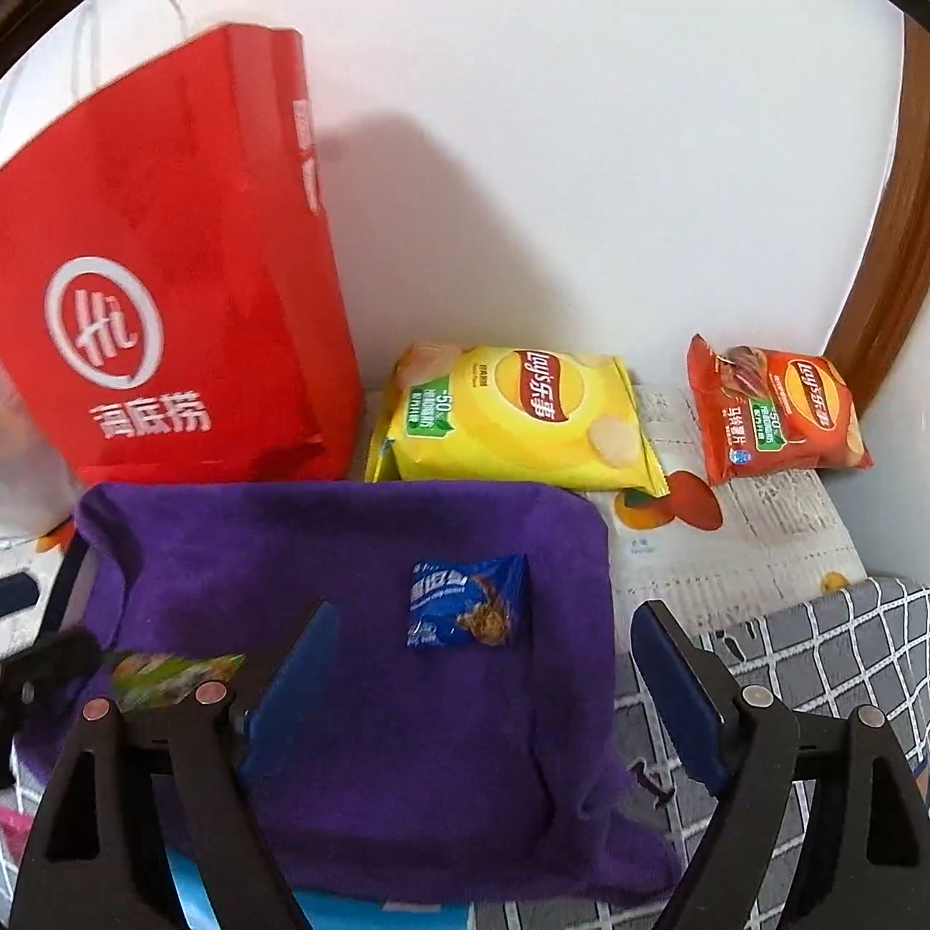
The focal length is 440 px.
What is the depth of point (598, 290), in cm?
29.9
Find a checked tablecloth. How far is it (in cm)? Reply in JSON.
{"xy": [833, 644], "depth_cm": 20.7}
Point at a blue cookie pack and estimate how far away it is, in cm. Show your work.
Pixel: (469, 600)
Opposite edges: (410, 604), (525, 600)
Apparent span = sqrt((525 - 410)^2 + (604 - 600)^2) = 115 px
Actual span: about 6.0 cm
Distance from the camera = focal length * actual span / apparent span = 440 * 6.0 / 115 = 23.0 cm
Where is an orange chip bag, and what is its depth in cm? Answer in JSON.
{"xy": [773, 418], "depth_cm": 28.6}
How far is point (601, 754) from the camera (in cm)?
14.9
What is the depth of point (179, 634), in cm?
20.7
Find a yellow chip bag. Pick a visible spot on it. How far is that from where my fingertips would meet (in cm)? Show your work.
Where the fingertips would meet: at (487, 608), depth: about 12.9 cm
Yellow chip bag: at (519, 414), depth: about 26.8 cm
Ahead = object depth - fingertip depth = 26.8 - 12.9 = 13.9 cm
Right of the fingertips: about 2.1 cm
Down from the fingertips: about -8.1 cm
Straight-line distance = sqrt(ahead^2 + right^2 + down^2) = sqrt(13.9^2 + 2.1^2 + (-8.1)^2) = 16.2 cm
